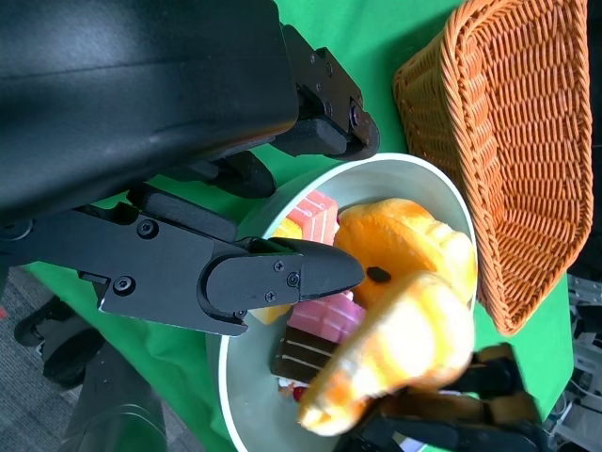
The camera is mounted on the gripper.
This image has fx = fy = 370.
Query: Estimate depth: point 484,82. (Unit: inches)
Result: 15.1 inches
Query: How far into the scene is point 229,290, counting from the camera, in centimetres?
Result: 9.0 centimetres
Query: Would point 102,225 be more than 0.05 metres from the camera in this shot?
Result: yep
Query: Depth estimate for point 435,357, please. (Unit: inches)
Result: 7.5 inches
